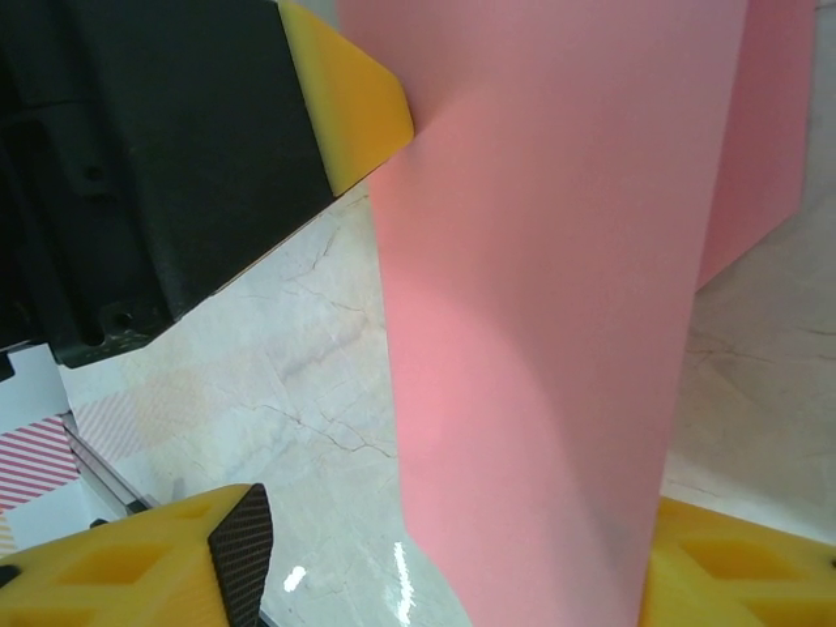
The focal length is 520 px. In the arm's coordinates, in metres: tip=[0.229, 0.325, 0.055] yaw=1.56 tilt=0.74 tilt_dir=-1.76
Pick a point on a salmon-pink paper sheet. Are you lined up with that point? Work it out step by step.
Salmon-pink paper sheet: at (541, 214)
Where the gripper would land if it went straight down: (540, 415)
Offset right in the picture ≈ -0.003 m
Offset up in the picture ≈ 0.048 m
Picture right, in the arm's axes = (cos(yaw), sin(yaw)) = (cos(1.56), sin(1.56)) = (0.011, 1.000)
Picture up, in the arm's axes = (-sin(yaw), cos(yaw)) = (-1.000, 0.011)
Move = offset right × picture right + offset up × picture up = -0.003 × (0.011, 1.000) + 0.048 × (-1.000, 0.011) = (-0.048, -0.002) m
Target = tip + move = (0.229, 0.325) + (-0.048, -0.002) = (0.181, 0.323) m
Length of the move = √((-0.048)² + (-0.002)²) = 0.048 m
Lined up (within 0.02 m)? 0.048 ≥ 0.02, so no
